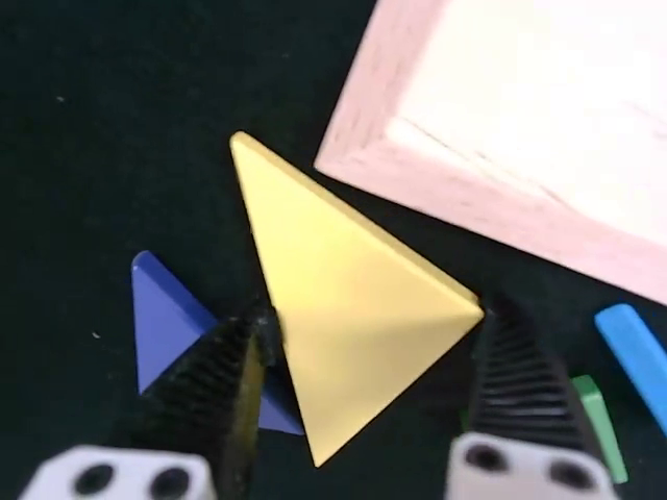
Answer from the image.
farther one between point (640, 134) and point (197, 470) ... Point (640, 134)
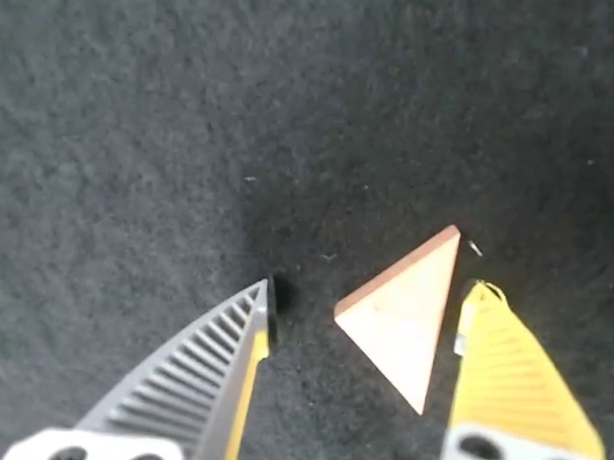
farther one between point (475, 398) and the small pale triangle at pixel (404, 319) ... The small pale triangle at pixel (404, 319)
